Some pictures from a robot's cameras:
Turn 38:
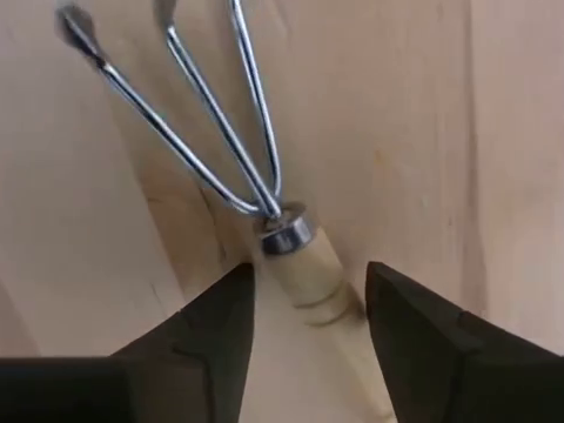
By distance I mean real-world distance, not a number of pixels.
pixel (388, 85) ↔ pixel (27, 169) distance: 10 centimeters
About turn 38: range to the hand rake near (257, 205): 10 centimeters
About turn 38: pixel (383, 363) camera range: 9 centimeters
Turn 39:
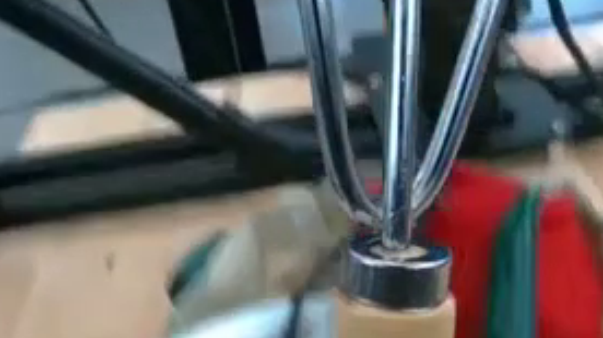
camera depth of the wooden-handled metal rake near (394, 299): 9 centimeters
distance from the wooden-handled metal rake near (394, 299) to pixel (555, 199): 12 centimeters
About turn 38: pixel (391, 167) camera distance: 11 centimeters
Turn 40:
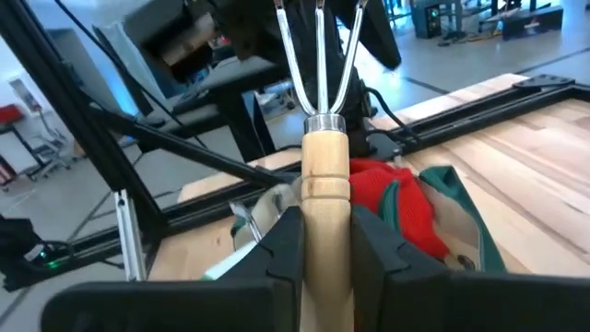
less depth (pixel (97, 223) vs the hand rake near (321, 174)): The hand rake near (321, 174)
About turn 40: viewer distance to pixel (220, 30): 17 centimeters
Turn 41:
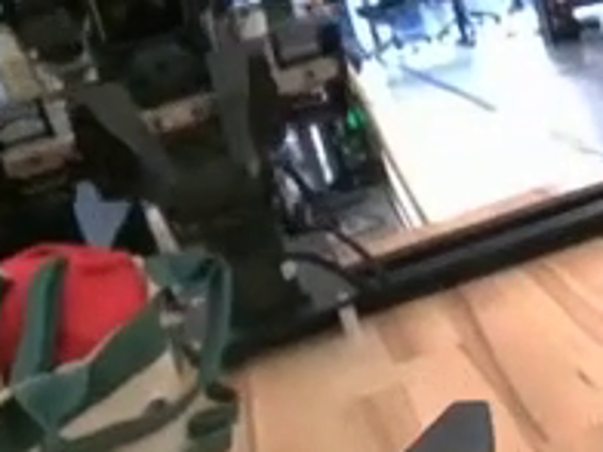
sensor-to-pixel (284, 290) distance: 72 centimeters
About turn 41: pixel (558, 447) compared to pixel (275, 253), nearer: Pixel (558, 447)
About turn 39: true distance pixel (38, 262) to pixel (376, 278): 42 centimeters
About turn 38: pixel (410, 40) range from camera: 10 centimeters
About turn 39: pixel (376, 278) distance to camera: 9 centimeters
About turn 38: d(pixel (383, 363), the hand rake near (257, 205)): 5 centimeters
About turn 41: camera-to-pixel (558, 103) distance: 475 centimeters
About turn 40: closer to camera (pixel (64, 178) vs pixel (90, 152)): Pixel (90, 152)
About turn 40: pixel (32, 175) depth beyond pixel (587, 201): 403 centimeters
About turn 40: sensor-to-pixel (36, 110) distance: 404 centimeters
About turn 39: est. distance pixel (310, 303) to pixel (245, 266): 5 centimeters
